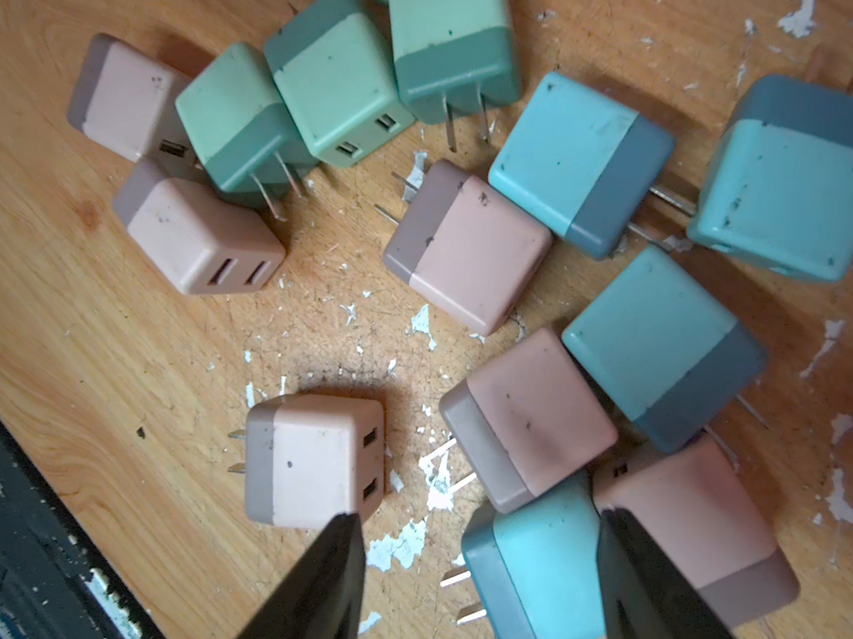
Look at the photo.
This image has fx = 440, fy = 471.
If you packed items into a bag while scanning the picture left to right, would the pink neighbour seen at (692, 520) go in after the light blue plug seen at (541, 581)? Yes
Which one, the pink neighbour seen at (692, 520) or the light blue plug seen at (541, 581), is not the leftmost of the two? The pink neighbour
